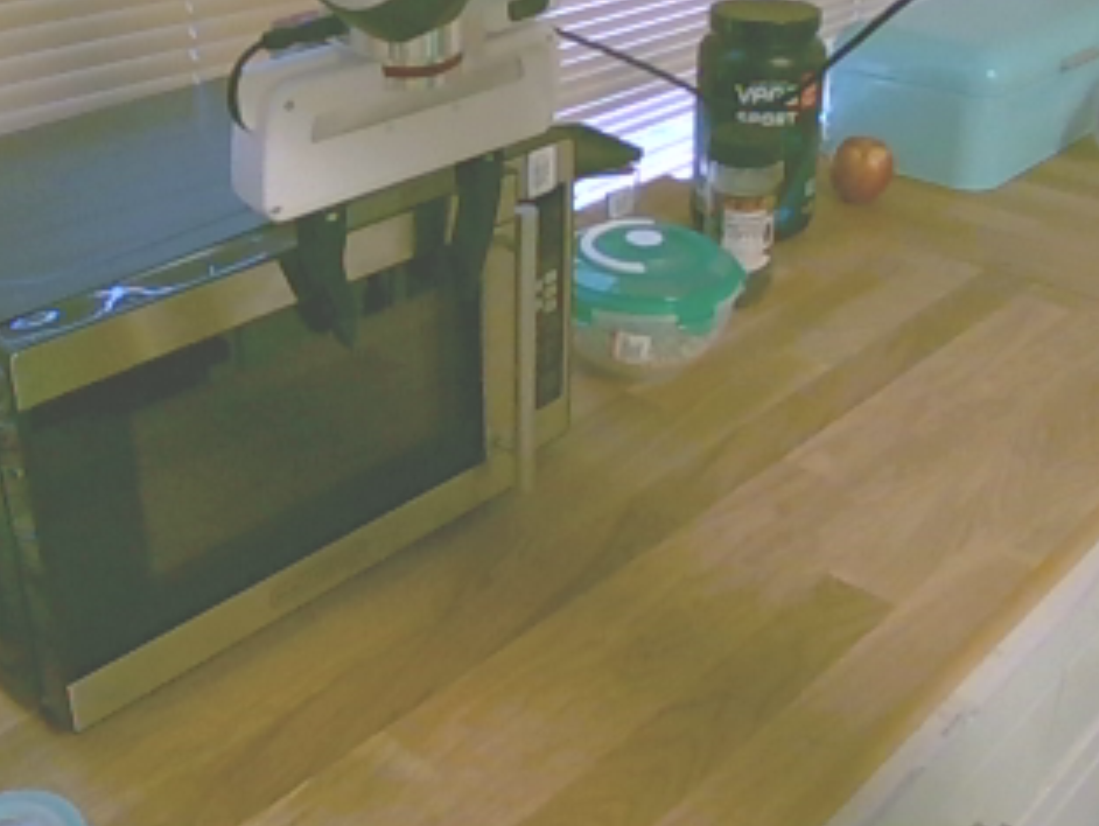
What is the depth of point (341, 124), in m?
0.71
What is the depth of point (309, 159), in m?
0.70
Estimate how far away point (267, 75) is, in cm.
68.3
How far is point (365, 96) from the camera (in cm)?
71.3
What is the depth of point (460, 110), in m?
0.76
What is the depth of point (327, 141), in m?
0.71
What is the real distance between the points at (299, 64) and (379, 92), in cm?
4.8
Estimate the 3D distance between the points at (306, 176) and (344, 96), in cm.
4.5
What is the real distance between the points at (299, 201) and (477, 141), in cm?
11.6
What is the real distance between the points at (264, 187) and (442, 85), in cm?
11.6
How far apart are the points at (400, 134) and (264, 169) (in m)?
0.08
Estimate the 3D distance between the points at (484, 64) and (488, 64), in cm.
0.3
